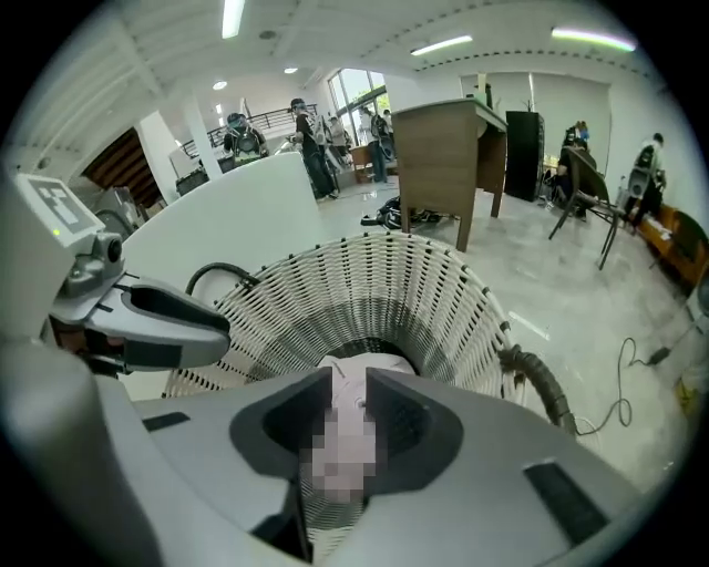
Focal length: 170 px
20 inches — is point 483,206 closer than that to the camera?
No
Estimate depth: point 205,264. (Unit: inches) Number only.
7.4
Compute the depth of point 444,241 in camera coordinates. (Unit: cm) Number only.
92.6
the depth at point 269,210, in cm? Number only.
22.0
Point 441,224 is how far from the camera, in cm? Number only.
109.8
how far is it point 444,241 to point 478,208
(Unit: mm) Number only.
800
